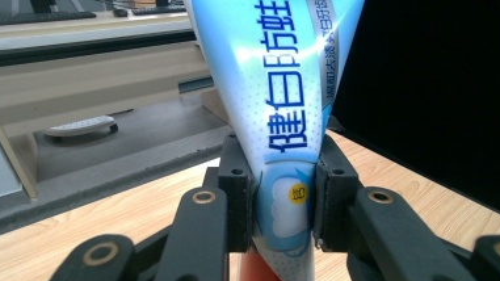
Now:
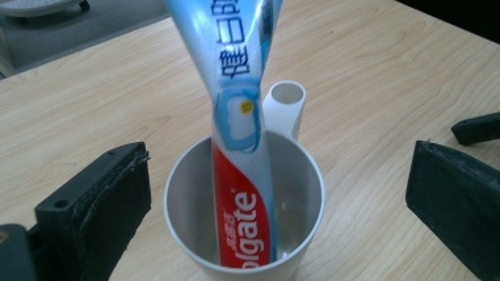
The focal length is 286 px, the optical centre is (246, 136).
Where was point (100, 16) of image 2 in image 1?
[125, 137]
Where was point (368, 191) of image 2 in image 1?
out of view
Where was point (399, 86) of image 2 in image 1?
hidden
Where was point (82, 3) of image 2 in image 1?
[112, 126]
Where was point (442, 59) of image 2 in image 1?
[440, 223]
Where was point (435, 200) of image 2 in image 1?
on the gripper
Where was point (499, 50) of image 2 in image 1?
[491, 215]
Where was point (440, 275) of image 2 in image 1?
out of view
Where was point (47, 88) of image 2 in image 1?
[75, 234]
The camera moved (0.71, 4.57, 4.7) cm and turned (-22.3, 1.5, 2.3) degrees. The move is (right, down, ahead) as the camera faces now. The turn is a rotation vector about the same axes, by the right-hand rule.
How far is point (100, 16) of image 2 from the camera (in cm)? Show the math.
Match in image 1: (125, 137)
Lens distortion: small
With the camera's turn undone = (125, 137) rotated by (22.3, -1.5, -2.3) degrees = (104, 25)
Shift in y = 25 - 16 = 9 px, too small to triangulate
Depth by eye ≈ 170.8 cm
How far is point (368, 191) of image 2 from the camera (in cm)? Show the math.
Match in image 1: out of view, so can't triangulate
Depth by eye ≈ 23.8 cm
